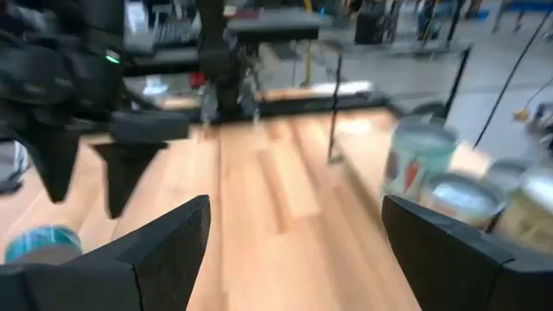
[request] How far do I shift left or right to line up with the small teal can @ column 48, row 244?
A) left by 22.9 cm
B) right by 22.9 cm
[reply] A
[request] In the wrist camera, up or down from the end effector centerline, how far is the small teal can @ column 48, row 244?
A) up by 11.8 cm
B) down by 11.8 cm
[reply] B
